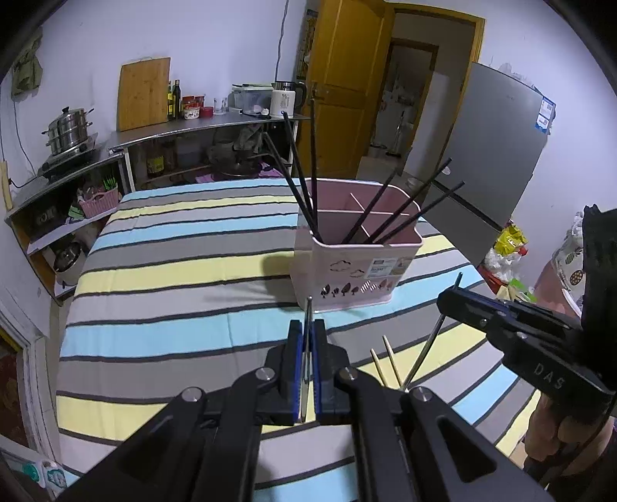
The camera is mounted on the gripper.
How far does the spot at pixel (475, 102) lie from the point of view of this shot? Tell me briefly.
About 72.5 cm.
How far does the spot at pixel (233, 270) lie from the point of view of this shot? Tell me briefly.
About 33.1 cm.
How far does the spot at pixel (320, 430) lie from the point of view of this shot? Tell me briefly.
About 19.8 cm.
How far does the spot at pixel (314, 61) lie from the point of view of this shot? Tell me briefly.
About 111.9 cm.
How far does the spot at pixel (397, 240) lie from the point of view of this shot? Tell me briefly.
About 30.6 cm.
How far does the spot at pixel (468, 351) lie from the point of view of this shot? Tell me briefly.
About 28.3 cm.
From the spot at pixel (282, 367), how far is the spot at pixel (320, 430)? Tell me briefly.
17.4 cm or so.
